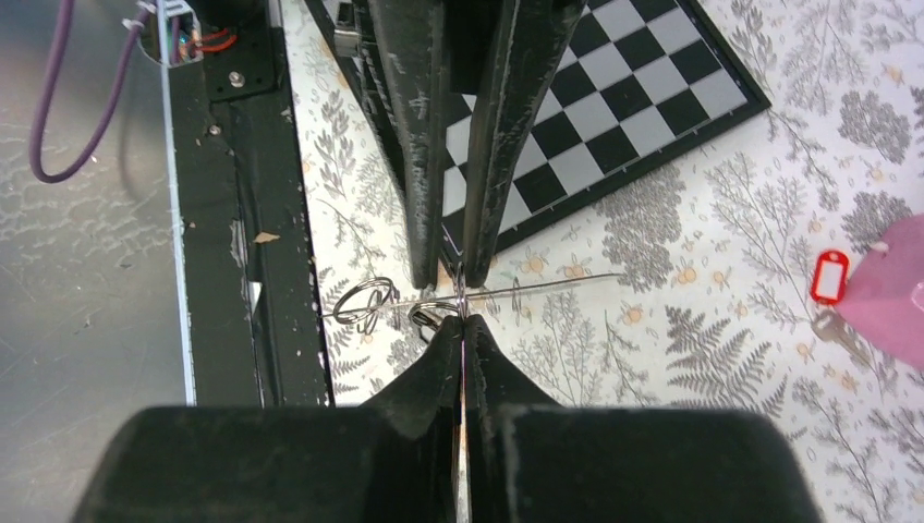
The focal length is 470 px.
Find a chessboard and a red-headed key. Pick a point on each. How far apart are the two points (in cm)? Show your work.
Chessboard: at (611, 120), depth ≈ 41.3 cm
Red-headed key: at (830, 276), depth ≈ 39.4 cm
Gap across the image ≈ 22.6 cm
Depth gap = 41.3 − 39.4 = 1.9 cm
Total distance = √(gap across the image² + depth gap²) = √(22.6² + 1.9²) = 22.7 cm
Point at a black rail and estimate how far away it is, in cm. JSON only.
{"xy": [245, 240], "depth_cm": 44.0}
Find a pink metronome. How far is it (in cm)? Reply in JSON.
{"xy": [887, 294], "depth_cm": 34.8}
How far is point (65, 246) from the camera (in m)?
0.45
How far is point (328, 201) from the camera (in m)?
0.44
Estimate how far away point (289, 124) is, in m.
0.46
